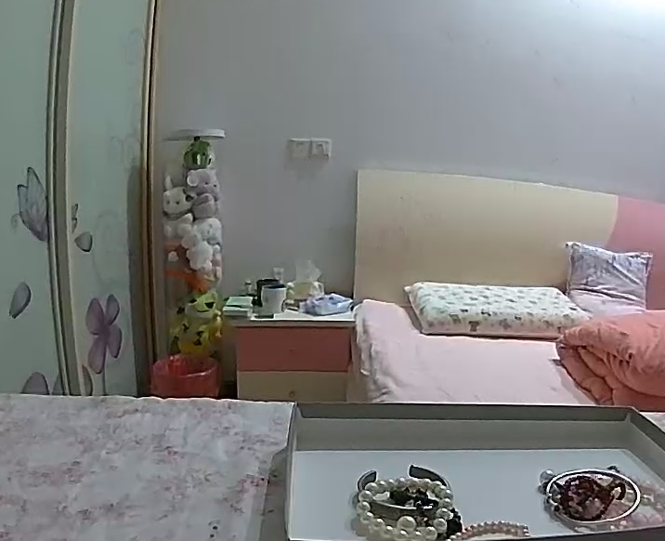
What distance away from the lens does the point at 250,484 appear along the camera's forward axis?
40.0 cm

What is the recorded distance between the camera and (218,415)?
53.1 cm

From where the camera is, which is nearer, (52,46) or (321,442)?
(321,442)

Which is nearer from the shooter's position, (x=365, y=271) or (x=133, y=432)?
(x=133, y=432)

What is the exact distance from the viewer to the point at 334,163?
2.410m

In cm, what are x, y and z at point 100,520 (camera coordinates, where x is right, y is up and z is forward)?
(-16.2, -16.2, 34.2)

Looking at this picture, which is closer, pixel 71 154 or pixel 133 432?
pixel 133 432

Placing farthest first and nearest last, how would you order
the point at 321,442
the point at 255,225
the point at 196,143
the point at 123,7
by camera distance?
the point at 255,225 > the point at 196,143 > the point at 123,7 > the point at 321,442

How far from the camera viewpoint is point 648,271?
2376mm

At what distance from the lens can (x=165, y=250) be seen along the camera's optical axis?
225.4 cm

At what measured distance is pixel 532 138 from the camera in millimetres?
2412

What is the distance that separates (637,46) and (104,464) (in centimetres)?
284.8

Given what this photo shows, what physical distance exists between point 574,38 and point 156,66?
1.851m

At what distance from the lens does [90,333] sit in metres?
1.767

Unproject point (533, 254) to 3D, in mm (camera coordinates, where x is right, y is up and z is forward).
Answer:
(866, 94, 2395)

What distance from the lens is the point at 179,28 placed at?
2311 mm

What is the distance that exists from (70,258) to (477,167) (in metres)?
1.675

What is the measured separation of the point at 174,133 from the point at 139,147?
0.159m

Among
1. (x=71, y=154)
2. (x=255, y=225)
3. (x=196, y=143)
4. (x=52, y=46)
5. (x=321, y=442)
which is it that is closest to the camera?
(x=321, y=442)

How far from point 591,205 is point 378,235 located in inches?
38.21

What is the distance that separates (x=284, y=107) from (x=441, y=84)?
2.197 feet

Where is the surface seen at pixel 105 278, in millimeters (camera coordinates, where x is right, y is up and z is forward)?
(-796, -1, 1918)

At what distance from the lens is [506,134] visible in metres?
2.409
